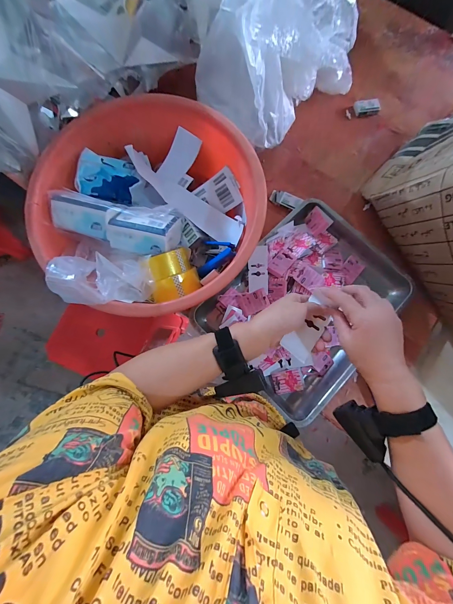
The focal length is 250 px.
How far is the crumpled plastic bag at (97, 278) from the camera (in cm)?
43.8
